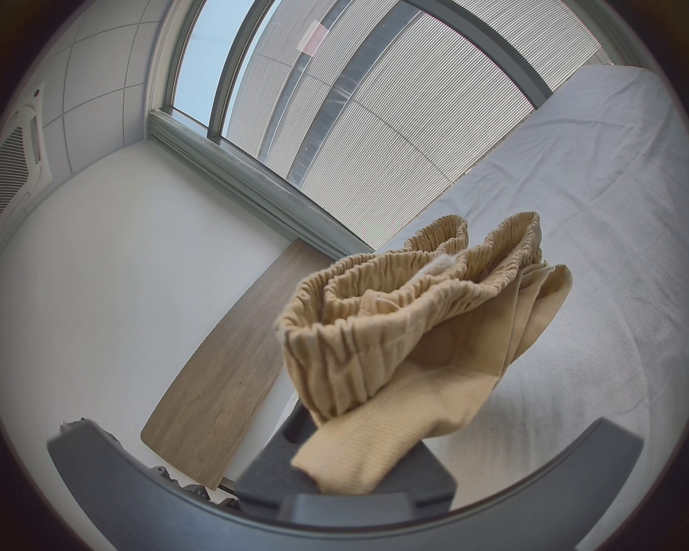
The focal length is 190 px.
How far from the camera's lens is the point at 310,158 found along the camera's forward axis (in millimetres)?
1079

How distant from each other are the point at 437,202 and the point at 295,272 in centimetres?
92.3

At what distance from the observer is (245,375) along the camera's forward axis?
2.429ft

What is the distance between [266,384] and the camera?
0.764 meters

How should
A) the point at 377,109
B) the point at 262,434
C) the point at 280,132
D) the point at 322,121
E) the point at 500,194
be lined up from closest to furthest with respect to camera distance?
the point at 500,194 → the point at 262,434 → the point at 377,109 → the point at 322,121 → the point at 280,132

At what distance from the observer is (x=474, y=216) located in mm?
471

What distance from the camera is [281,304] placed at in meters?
1.029

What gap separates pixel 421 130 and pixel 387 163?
0.853 ft

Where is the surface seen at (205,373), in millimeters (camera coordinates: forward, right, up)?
(657, -619, -440)

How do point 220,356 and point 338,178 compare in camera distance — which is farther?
point 338,178

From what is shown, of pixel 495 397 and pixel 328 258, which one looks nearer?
pixel 495 397

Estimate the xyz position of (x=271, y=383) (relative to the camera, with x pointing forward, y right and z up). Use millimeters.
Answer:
(780, -345, -514)

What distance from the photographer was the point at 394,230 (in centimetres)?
118.5

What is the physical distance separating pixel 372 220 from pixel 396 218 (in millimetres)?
159

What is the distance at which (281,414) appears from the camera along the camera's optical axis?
72.7cm

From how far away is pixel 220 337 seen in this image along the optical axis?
77.5 centimetres

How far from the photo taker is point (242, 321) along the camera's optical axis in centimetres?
87.0

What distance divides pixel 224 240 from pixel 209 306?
1.564ft

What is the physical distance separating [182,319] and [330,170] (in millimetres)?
1205

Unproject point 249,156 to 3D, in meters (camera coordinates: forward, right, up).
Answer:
(1.197, -0.726, 0.920)

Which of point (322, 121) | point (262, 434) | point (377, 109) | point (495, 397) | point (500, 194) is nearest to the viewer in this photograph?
point (495, 397)

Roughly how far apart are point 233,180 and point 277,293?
34.93 inches

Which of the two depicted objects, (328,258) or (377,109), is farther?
(328,258)
